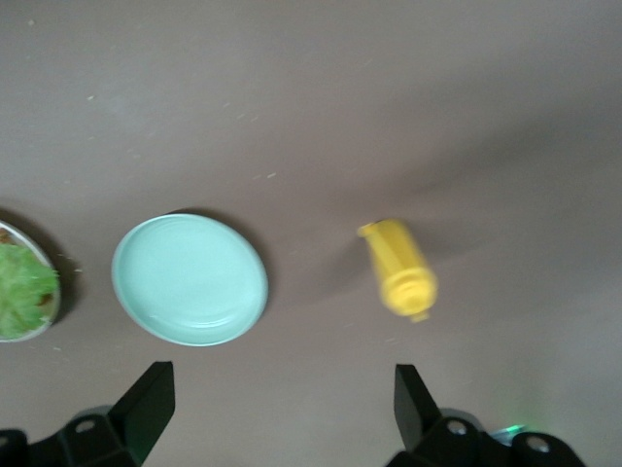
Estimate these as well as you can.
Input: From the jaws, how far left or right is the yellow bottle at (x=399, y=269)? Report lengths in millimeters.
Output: Probably 97 millimeters right.
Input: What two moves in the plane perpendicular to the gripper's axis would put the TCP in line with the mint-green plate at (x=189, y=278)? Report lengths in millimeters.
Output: Shift 156 millimeters left and 40 millimeters down.
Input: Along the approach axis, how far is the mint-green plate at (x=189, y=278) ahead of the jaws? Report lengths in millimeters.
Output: The mint-green plate at (x=189, y=278): 349 millimeters.
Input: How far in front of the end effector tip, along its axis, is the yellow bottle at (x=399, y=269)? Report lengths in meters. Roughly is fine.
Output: 0.20 meters forward.
